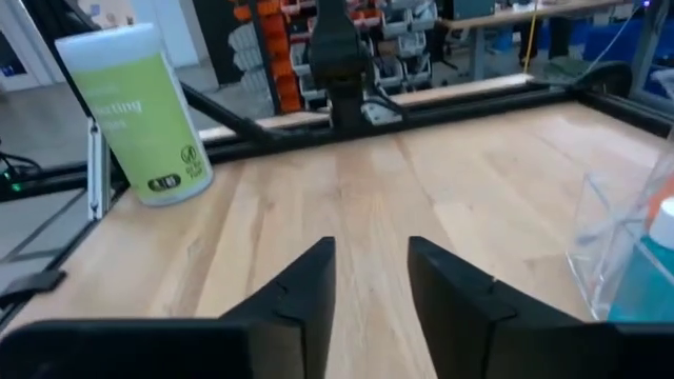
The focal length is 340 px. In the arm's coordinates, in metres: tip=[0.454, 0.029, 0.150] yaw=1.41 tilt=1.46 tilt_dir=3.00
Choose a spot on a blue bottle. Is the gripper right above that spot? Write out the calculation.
Blue bottle: pixel (645, 295)
Going straight down, the gripper lands: below the image
Offset right in the image ≈ 0.146 m
Offset up in the image ≈ 0.053 m
Image right, in the arm's axes = (cos(yaw), sin(yaw)) = (cos(1.41), sin(1.41)) = (0.160, 0.987)
Image up, in the arm's axes = (-sin(yaw), cos(yaw)) = (-0.987, 0.160)
Move = offset right × image right + offset up × image up = 0.146 × (0.160, 0.987) + 0.053 × (-0.987, 0.160) = (-0.029, 0.153) m
New position = tip + move = (0.454, 0.029) + (-0.029, 0.153) = (0.425, 0.182) m
Distance to move = √((-0.029)² + 0.153²) = 0.156 m
Lined up (within 0.02 m)? 0.156 ≥ 0.02, so no
